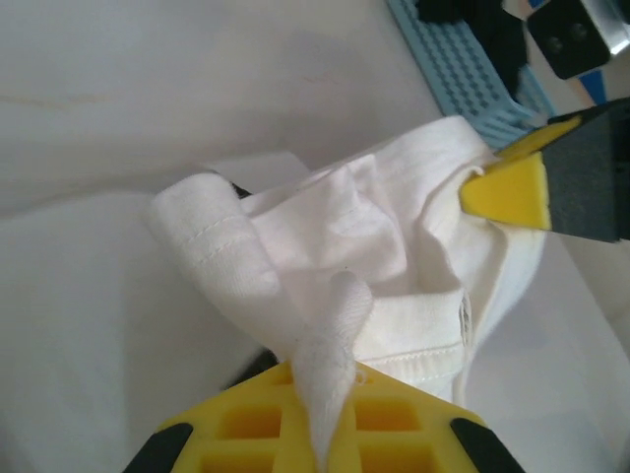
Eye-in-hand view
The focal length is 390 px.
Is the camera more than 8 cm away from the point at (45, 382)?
Yes.
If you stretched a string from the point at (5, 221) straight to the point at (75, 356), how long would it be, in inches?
2.5 in.
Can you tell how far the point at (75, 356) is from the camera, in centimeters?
15.6 cm.
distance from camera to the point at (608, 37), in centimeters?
17.2 cm.
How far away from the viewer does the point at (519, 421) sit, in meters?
0.336 m.
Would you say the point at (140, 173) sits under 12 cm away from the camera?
No.
